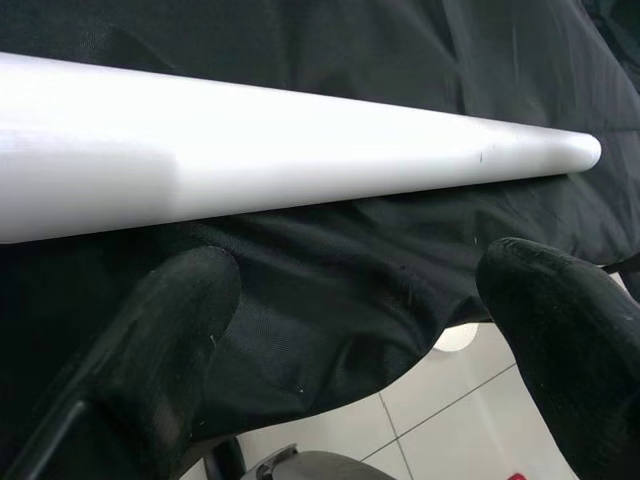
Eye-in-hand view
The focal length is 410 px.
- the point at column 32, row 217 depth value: 8 cm.
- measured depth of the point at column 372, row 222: 14 cm.
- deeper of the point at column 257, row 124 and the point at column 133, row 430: The point at column 257, row 124.
